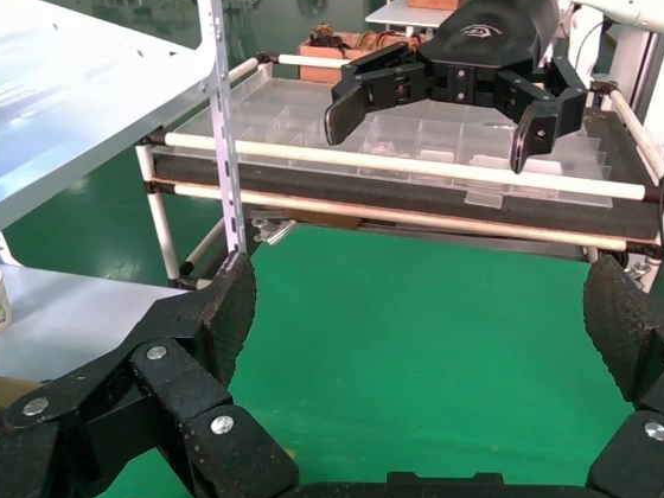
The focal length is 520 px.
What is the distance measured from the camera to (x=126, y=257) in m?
2.251

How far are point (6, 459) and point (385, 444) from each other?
49.6cm

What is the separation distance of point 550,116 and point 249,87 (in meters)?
1.329

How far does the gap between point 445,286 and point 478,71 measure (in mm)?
448

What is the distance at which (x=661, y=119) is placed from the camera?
1.598m

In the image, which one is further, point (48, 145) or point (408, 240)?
point (408, 240)

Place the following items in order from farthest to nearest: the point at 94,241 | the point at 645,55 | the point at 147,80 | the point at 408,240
the point at 94,241, the point at 645,55, the point at 408,240, the point at 147,80

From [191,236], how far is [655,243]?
1.816m

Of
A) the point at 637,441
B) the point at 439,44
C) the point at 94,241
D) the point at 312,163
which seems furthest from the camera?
the point at 94,241

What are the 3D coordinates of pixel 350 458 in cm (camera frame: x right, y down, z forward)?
(2.0, 21.3, 52.8)

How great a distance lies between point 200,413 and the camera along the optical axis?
95 millimetres

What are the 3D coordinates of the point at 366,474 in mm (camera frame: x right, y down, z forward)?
(36, 224, 513)

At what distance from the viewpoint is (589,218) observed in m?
0.957

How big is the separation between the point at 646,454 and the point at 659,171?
106.5 cm

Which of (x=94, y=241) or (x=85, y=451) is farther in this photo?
(x=94, y=241)

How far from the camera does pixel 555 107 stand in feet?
1.000

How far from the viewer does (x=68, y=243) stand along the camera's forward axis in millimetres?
2336

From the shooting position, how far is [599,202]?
38.48 inches

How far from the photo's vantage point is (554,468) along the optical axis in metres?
0.508

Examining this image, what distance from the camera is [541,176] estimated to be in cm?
94.1

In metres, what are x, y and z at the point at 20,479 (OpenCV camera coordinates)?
(-0.046, 0.035, 0.084)

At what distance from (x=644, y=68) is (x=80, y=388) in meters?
2.120

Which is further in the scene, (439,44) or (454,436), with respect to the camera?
(454,436)
